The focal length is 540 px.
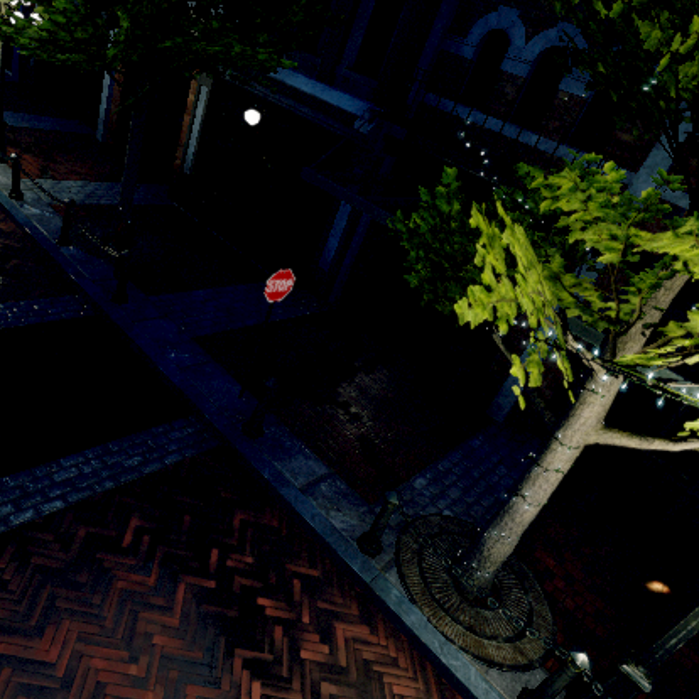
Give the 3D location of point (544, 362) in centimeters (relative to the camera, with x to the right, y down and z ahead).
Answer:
(306, 18, 910)

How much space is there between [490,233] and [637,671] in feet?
13.4

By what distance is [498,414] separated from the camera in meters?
9.56

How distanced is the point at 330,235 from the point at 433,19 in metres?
3.99

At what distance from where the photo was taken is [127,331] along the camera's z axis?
7630mm

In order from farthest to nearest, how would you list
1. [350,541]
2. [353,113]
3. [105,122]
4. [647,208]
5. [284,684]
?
[105,122], [353,113], [350,541], [284,684], [647,208]

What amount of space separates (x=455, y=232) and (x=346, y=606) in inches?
149

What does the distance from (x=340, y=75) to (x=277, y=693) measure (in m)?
9.77

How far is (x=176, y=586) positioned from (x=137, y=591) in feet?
1.16

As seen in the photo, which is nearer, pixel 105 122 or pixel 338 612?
pixel 338 612

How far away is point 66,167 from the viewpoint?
12.2 m

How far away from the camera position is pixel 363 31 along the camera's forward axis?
9685 millimetres

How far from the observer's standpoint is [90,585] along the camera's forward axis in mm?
4592

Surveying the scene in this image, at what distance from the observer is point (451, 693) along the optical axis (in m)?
5.20

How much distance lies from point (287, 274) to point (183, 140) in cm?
841

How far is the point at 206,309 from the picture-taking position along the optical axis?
905 cm

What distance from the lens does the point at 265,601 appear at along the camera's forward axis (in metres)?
5.16

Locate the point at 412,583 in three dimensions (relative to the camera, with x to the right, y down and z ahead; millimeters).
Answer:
(628, 2459, 5885)

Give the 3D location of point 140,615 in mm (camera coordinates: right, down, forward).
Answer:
(-1829, 2302, 4564)

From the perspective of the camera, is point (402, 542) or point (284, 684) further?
point (402, 542)

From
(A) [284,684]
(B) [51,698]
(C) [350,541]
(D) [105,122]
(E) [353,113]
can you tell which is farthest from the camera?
(D) [105,122]

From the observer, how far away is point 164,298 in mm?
8842

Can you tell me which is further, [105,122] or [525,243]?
[105,122]
